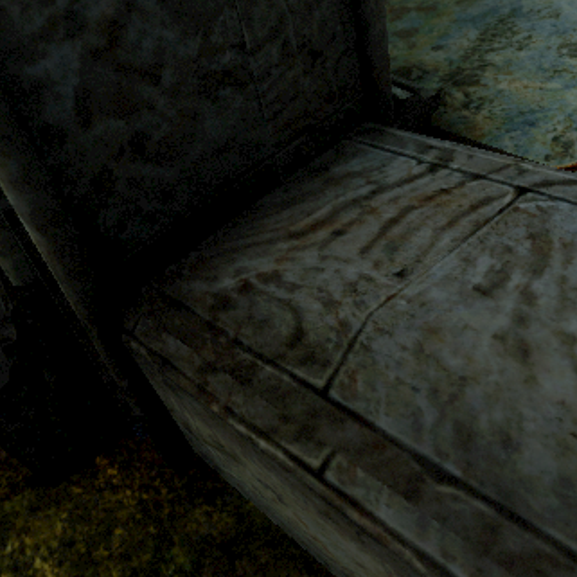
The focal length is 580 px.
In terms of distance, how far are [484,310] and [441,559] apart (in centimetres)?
34

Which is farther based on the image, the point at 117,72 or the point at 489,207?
the point at 489,207

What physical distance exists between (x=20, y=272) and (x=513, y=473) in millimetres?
843

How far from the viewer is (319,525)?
0.92 meters

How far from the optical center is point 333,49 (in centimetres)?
104

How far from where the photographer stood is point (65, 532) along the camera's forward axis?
4.10 feet

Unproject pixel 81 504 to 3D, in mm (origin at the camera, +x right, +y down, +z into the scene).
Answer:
(-480, 494, 1290)

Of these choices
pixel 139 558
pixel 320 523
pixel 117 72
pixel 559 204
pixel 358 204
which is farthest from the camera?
pixel 139 558

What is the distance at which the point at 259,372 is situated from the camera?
2.79 ft

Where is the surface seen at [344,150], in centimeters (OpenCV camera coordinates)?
(10, -28, 116)

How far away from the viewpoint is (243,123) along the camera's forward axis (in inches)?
38.8

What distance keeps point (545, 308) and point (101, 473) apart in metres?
1.02

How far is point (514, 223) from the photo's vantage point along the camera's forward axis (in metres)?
0.95

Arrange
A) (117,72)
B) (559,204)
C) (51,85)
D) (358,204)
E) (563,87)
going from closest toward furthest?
(51,85), (117,72), (559,204), (358,204), (563,87)

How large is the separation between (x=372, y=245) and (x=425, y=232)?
0.08 meters

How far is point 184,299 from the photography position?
98cm

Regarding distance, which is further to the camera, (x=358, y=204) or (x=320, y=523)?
(x=358, y=204)

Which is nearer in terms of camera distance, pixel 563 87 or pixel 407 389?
pixel 407 389

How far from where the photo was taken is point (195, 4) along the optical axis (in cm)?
81

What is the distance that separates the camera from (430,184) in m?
1.04

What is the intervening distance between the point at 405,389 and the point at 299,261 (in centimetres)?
29

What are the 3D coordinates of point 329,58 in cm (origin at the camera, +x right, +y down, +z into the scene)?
(7, -42, 105)

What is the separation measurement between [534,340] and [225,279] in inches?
18.7
